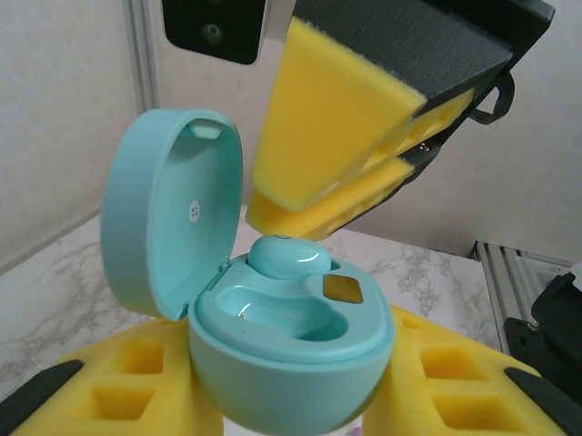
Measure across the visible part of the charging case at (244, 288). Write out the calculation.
Actual size ≈ 5.8 cm
Opposite edges: (118, 149), (359, 414)
Size in pixels = √((359 − 118)² + (414 − 149)²) = 358 px
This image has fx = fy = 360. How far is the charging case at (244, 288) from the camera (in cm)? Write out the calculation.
Depth = focal length × actual size ÷ size in pixels = 360 × 5.8 ÷ 358 = 5.8 cm
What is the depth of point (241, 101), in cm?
71.6
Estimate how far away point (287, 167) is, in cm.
8.1
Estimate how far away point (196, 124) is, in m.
0.069
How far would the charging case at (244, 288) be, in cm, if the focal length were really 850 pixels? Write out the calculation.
Depth = focal length × actual size ÷ size in pixels = 850 × 5.8 ÷ 358 = 13.8 cm
